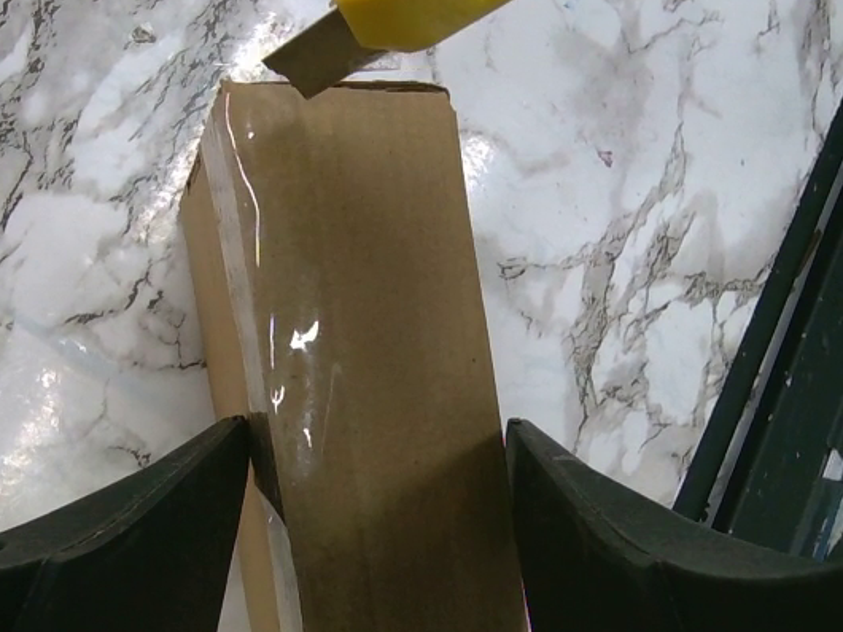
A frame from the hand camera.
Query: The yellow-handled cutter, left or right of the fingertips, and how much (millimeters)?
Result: right: 5 mm
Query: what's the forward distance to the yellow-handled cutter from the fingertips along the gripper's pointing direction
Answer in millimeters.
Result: 6 mm
